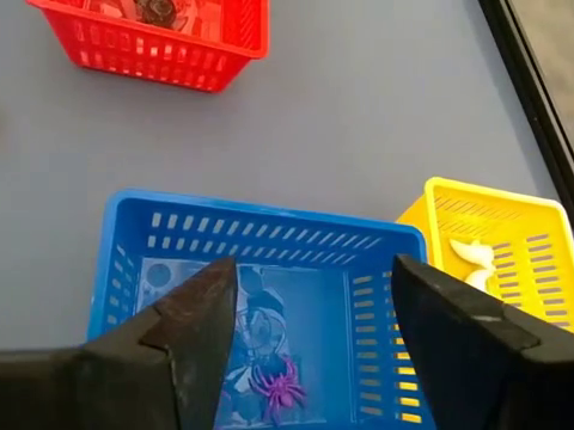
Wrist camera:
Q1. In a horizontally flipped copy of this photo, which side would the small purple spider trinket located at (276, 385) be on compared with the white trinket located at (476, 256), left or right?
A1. right

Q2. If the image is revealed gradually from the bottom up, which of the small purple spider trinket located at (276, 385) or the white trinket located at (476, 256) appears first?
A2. the small purple spider trinket

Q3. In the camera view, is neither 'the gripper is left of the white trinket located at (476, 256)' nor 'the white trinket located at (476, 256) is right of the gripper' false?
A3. yes

